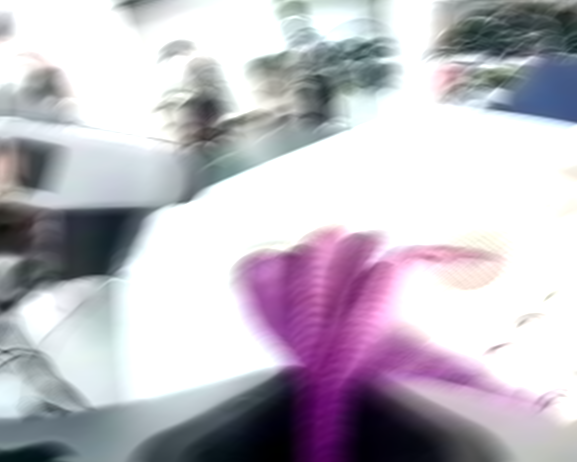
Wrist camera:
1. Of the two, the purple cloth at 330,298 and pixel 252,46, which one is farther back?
pixel 252,46
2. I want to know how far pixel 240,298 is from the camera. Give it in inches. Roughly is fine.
9 inches
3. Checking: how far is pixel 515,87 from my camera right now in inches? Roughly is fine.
31 inches
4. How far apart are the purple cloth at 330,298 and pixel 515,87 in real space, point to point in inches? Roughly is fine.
48 inches
